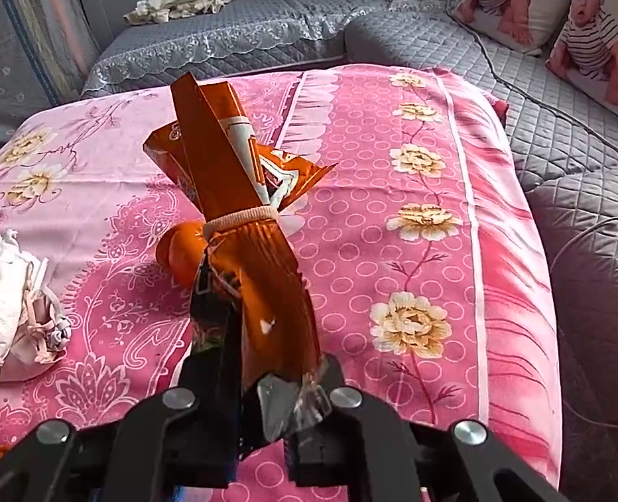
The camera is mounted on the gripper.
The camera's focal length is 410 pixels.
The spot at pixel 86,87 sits 123.2 cm from the camera.
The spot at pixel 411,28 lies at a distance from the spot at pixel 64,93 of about 162.0 cm.
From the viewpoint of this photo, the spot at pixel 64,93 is 163.0 cm away.
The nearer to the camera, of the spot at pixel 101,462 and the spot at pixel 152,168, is the spot at pixel 101,462.
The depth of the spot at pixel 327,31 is 126.6 cm.
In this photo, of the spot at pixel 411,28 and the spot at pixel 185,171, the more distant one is the spot at pixel 411,28.
